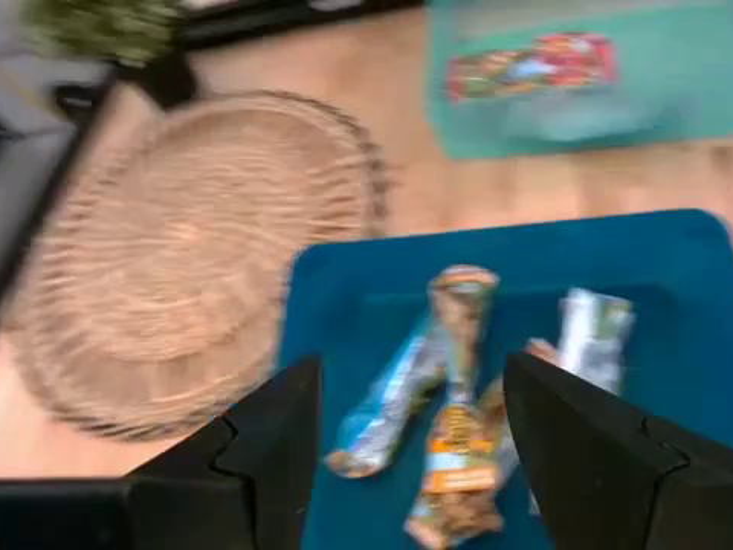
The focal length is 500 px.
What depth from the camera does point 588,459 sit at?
73mm

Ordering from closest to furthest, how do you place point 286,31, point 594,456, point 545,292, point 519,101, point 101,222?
point 594,456, point 545,292, point 519,101, point 101,222, point 286,31

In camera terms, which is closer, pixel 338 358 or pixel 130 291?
pixel 338 358

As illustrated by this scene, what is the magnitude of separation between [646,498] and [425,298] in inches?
11.60

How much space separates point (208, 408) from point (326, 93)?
1.087 ft

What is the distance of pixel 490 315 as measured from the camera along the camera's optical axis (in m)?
0.339

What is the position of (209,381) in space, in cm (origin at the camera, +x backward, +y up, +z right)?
(-37.2, -8.0, -11.8)

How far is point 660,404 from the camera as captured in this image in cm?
28.5

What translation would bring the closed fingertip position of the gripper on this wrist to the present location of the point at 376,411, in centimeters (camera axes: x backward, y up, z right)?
(-19.7, -6.5, -0.4)

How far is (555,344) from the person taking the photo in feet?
1.042

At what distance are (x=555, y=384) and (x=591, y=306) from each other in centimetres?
23.7

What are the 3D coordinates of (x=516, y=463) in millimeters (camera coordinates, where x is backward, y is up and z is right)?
(-291, -112, 89)

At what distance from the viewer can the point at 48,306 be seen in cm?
45.3

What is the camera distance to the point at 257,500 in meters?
0.063

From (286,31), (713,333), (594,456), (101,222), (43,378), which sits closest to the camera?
(594,456)

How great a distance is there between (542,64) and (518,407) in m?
0.396

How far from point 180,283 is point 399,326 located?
0.200 m

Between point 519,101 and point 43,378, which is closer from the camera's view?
point 519,101

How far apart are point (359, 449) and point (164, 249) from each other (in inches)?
10.60

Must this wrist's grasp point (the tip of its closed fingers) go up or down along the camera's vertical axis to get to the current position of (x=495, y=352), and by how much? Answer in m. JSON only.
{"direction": "down", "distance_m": 0.031}

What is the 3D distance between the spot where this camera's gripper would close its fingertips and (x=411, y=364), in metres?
0.203

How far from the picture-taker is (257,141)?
1.634ft

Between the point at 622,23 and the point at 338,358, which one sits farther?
the point at 622,23

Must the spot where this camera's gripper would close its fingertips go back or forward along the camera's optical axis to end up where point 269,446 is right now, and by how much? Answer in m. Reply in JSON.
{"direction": "back", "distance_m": 0.043}

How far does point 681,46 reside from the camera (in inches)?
16.06

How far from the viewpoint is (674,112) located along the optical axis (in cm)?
35.2

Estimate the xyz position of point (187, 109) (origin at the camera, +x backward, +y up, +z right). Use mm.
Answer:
(-558, 187, -203)
